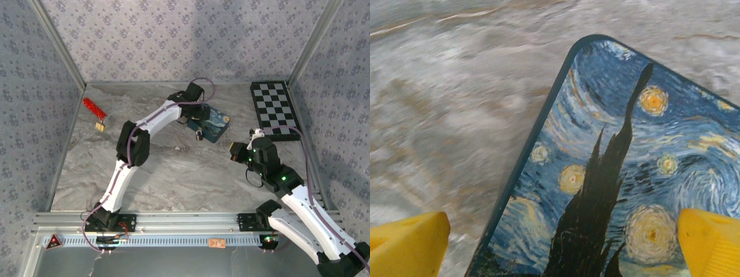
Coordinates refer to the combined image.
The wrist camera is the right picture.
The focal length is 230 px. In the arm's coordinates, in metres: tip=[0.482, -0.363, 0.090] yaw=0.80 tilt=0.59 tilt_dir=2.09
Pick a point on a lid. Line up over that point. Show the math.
Lid: pixel (619, 174)
Spot straight below the gripper: (543, 200)
Gap right in the picture ≈ 0.031 m
Gap up in the picture ≈ 0.020 m
Picture right, in the arm's axes = (cos(yaw), sin(yaw)) = (cos(0.80), sin(0.80)) = (0.697, 0.717)
Picture up, in the arm's axes = (-sin(yaw), cos(yaw)) = (-0.717, 0.697)
Move = gap right × picture right + gap up × picture up = 0.031 × (0.697, 0.717) + 0.020 × (-0.717, 0.697) = (0.007, 0.036) m
New position = tip + move = (0.482, -0.363) + (0.007, 0.036) = (0.489, -0.327) m
Distance to move = √(0.007² + 0.036²) = 0.037 m
Already lined up (within 0.02 m)? 0.037 ≥ 0.02, so no
